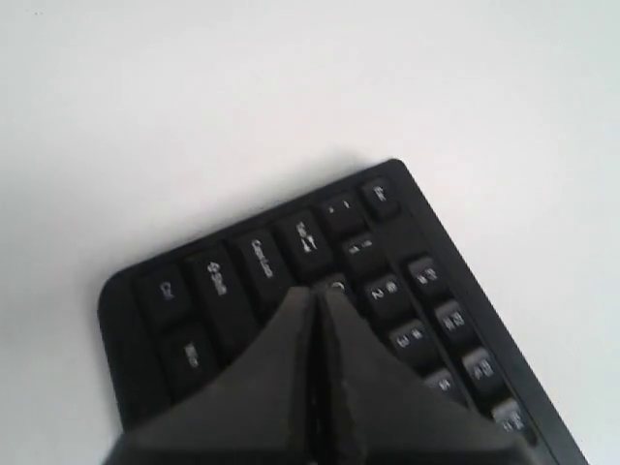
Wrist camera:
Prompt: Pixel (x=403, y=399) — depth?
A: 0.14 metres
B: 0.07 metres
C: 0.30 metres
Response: B

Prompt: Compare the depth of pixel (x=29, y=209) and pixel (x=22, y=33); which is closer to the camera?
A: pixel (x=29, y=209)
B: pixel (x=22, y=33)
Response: A

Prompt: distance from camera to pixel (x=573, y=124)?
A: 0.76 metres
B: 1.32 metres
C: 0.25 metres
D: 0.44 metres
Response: C

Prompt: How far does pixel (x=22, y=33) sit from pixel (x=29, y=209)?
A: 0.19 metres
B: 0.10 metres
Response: B

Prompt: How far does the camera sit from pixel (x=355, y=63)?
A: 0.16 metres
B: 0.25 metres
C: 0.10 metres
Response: B

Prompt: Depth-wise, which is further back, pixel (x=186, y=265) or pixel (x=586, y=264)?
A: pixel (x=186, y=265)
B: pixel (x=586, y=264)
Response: B

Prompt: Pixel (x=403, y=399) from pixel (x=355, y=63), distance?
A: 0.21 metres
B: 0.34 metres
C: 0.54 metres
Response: A

